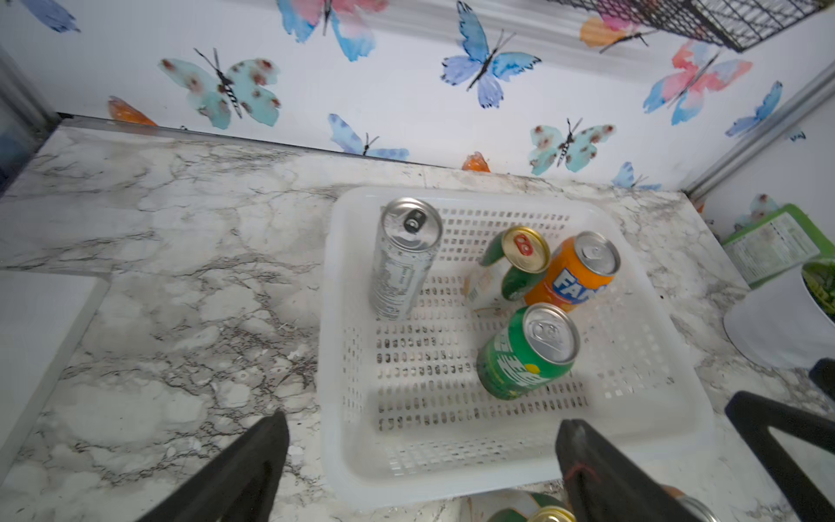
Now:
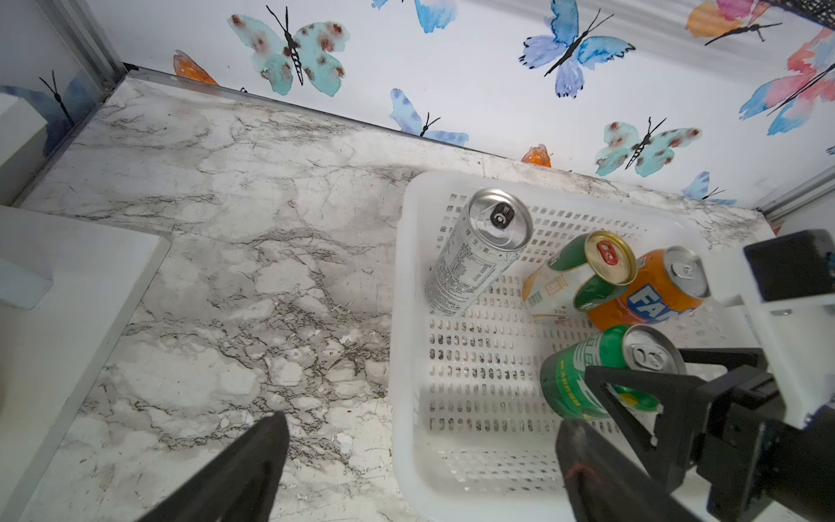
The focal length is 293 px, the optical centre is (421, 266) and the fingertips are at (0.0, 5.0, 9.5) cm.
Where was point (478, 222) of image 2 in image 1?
[391, 229]
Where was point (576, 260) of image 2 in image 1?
[496, 254]
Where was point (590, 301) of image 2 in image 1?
[515, 291]
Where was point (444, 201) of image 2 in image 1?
[375, 214]
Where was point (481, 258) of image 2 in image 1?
[399, 261]
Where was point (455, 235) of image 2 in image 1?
[377, 244]
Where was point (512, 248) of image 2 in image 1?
[424, 249]
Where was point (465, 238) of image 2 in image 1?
[381, 245]
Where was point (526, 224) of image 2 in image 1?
[438, 226]
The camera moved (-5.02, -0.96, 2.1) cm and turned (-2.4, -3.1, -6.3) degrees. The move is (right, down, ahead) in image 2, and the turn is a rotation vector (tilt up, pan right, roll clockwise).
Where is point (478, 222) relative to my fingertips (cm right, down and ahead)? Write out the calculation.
In image 1: (391, 229)
Lens distortion: small
Corrected for the turn = (391, 229) rotated by (2.4, 3.1, 6.3) degrees = (412, 214)
Disparity in x = 412 - 478 = -66 px
Pixels from centre = 412 - 421 = -9 px
Depth = (focal length * move right - pixels from centre * move ahead) / disparity = (293 * (-5.02) - (-9) * 2.1) / (-66) = (-1470.86 - (-18.9)) / (-66) = -1451.96 / (-66) = 22.0 cm
Right of the camera ~ 4.3 cm
Down from the camera ~ -3.1 cm
Offset = (right, down, depth) - fingertips = (4.3, -3.1, 22.0) - (0.0, 5.0, 9.5) = (4.3, -8.1, 12.5) cm
If I closed now, would that point be between the fingertips? no
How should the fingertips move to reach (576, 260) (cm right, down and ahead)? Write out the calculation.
In image 1: (496, 254)
Lens distortion: small
Corrected for the turn = (496, 254) rotated by (2.4, 3.1, 6.3) degrees = (515, 251)
Disparity in x = 515 - 576 = -61 px
Pixels from centre = 515 - 421 = 94 px
Depth = (focal length * move right - pixels from centre * move ahead) / disparity = (293 * (-5.02) - 94 * 2.1) / (-61) = (-1470.86 - 197.4) / (-61) = -1668.26 / (-61) = 27.3 cm
Right of the camera = (x - centre x) * depth / focal length = (576 - 421) * 27.3 / 293 = 14.4 cm
Down from the camera = (y - centre y) * depth / focal length = (260 - 266) * 27.3 / 293 = -0.6 cm
Offset = (right, down, depth) - fingertips = (14.4, -0.6, 27.3) - (0.0, 5.0, 9.5) = (14.4, -5.6, 17.8) cm
If I closed now, would that point be between the fingertips? no
